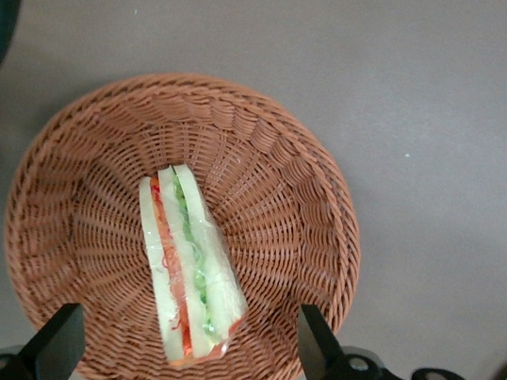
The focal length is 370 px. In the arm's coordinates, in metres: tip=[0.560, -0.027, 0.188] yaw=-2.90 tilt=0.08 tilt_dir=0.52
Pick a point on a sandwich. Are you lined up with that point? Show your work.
Sandwich: pixel (186, 257)
Where the gripper would land: (217, 227)
Error right in the image ≈ -0.022 m
Error up in the image ≈ -0.015 m
Image right, in the arm's axes = (cos(yaw), sin(yaw)) = (cos(-2.90), sin(-2.90)) = (-0.971, -0.239)
Image up, in the arm's axes = (-sin(yaw), cos(yaw)) = (0.239, -0.971)
Move = error right * image right + error up * image up = -0.022 * (-0.971, -0.239) + (-0.015) * (0.239, -0.971) = (0.018, 0.020) m
New position = tip + move = (0.560, -0.027) + (0.018, 0.020) = (0.578, -0.007) m
Length of the move = sqrt(0.018^2 + 0.020^2) = 0.027 m
Lined up (within 0.02 m)? 0.027 >= 0.02, so no
